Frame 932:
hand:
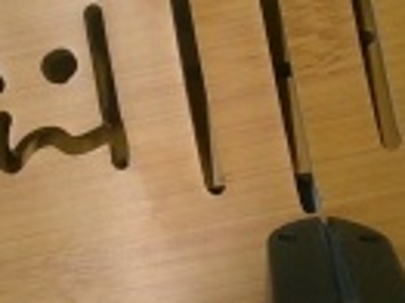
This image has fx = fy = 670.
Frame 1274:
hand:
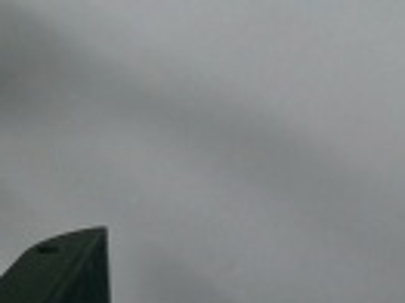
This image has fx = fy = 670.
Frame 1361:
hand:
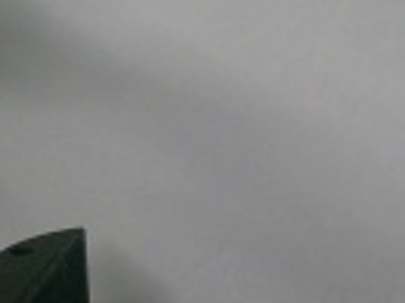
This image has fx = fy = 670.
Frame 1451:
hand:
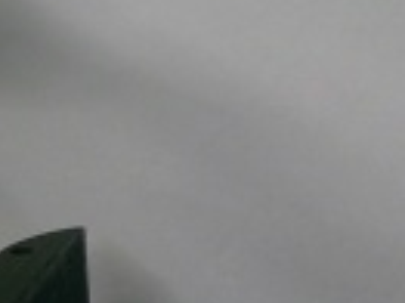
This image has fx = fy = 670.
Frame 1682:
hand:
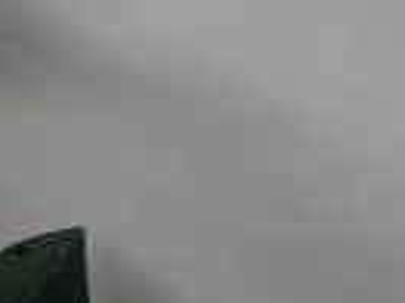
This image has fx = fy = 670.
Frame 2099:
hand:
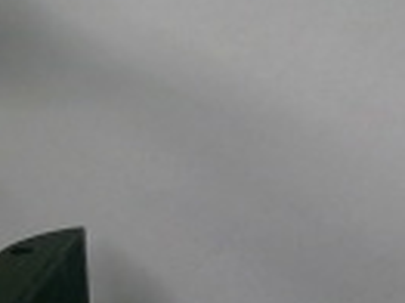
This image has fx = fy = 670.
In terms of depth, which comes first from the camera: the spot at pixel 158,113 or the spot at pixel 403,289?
the spot at pixel 403,289
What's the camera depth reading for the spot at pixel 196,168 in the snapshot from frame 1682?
121 mm
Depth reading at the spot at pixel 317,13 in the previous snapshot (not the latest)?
142 mm
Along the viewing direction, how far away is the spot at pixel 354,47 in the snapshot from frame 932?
118 mm
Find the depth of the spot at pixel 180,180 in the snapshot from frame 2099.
120 mm
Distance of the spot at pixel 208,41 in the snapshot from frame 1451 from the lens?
140 mm
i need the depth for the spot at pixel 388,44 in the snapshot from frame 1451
136 mm
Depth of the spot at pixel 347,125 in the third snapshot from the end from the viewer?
125 mm
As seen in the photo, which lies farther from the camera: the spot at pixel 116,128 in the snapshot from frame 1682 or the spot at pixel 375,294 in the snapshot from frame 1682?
the spot at pixel 116,128 in the snapshot from frame 1682
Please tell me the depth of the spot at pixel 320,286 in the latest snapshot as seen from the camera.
107 mm
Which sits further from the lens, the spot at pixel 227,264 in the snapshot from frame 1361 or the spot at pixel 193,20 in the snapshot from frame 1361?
the spot at pixel 193,20 in the snapshot from frame 1361
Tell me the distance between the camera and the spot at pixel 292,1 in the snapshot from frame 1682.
145 mm
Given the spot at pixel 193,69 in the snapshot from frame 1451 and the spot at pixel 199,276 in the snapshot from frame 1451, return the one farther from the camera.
the spot at pixel 193,69 in the snapshot from frame 1451
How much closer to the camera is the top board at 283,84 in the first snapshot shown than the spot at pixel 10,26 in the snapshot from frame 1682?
27 mm
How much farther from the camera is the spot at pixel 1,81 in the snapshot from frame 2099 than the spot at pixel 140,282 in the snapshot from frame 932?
25 mm
